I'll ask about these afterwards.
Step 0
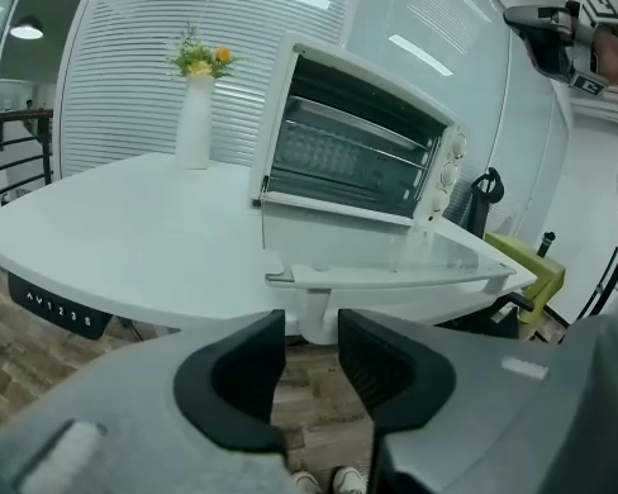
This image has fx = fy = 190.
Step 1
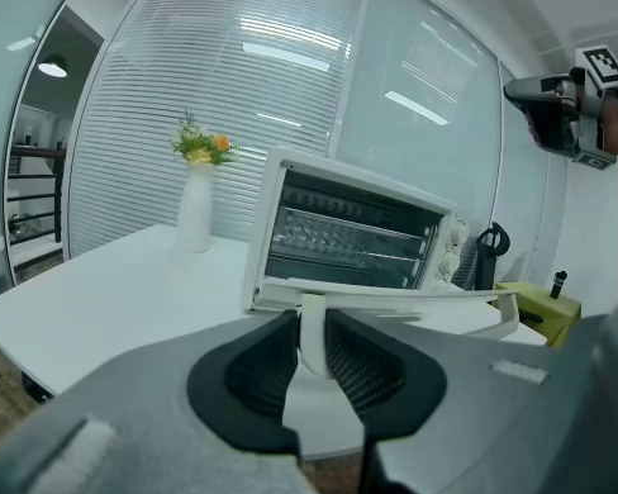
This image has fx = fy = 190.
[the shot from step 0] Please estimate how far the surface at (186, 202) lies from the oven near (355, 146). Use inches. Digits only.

11.9

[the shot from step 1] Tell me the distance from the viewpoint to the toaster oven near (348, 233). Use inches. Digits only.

13.5

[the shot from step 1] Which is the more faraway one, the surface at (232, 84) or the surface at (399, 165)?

surface at (399, 165)

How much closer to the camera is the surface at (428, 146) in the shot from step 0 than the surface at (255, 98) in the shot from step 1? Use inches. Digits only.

8.2

